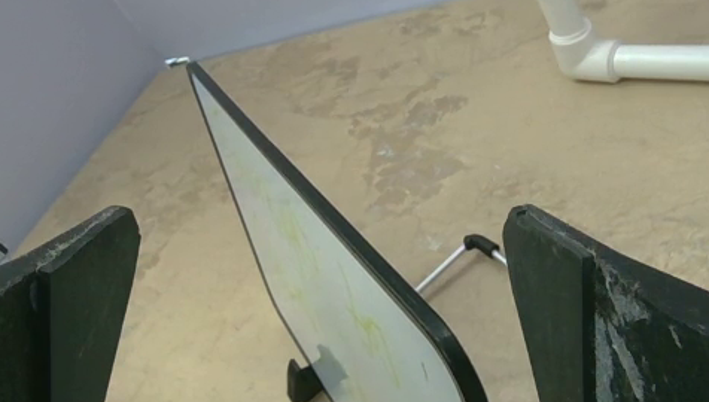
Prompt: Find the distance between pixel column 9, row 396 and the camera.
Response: 89 millimeters

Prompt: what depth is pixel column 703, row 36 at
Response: 502 millimeters

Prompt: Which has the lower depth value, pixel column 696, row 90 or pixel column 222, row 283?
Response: pixel column 696, row 90

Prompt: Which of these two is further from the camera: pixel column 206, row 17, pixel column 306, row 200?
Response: pixel column 206, row 17

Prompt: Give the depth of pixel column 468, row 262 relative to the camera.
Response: 468 millimeters

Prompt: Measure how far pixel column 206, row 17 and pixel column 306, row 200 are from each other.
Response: 791 millimeters

